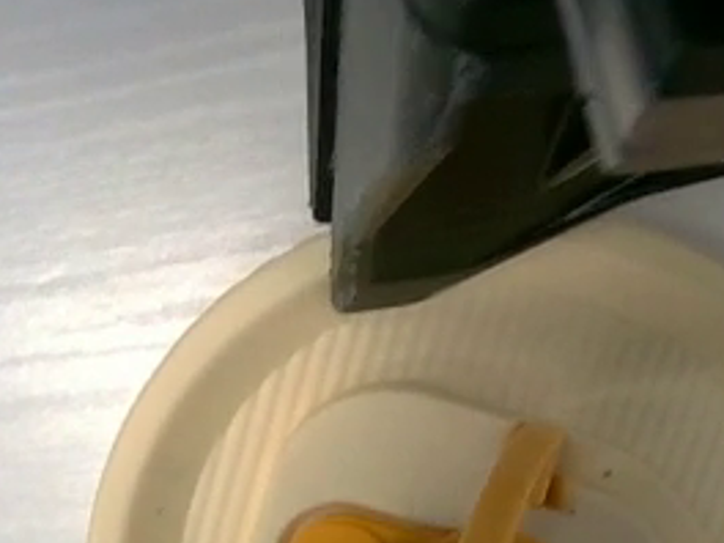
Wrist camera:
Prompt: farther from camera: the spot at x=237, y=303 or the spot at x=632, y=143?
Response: the spot at x=237, y=303

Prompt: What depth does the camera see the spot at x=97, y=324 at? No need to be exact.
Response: ~17cm

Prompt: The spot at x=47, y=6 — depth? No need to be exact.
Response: ~17cm

